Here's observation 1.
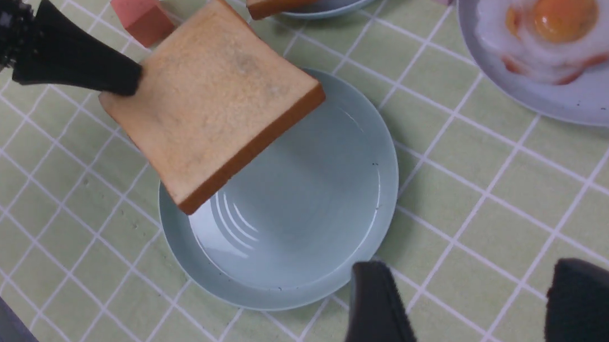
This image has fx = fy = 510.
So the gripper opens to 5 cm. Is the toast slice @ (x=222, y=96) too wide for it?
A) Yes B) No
A) Yes
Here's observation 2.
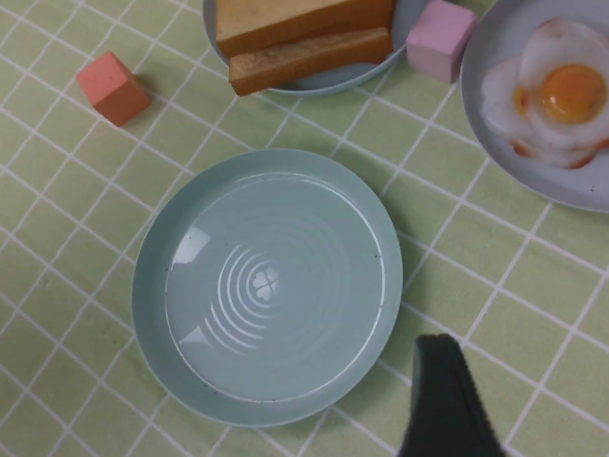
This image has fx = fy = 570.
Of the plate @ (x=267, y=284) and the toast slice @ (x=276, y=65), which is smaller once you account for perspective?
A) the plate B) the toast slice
B) the toast slice
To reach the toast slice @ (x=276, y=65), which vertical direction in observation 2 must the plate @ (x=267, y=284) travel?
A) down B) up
B) up
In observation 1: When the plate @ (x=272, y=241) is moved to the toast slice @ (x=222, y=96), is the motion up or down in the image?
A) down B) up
B) up
